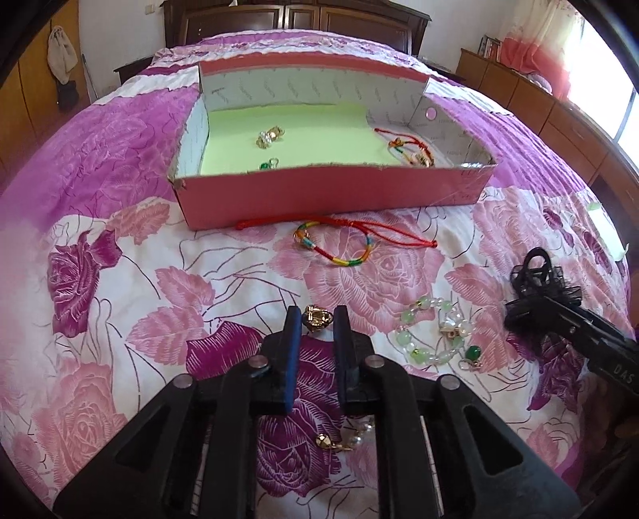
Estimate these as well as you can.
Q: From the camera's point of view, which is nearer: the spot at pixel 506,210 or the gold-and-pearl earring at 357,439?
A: gold-and-pearl earring at 357,439
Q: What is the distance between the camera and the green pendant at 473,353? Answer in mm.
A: 121
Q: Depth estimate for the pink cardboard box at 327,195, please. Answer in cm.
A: 15.7
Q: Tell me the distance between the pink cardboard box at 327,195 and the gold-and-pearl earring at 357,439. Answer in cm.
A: 14.4
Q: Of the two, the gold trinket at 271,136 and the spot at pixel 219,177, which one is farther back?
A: gold trinket at 271,136
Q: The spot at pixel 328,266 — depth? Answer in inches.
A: 5.9
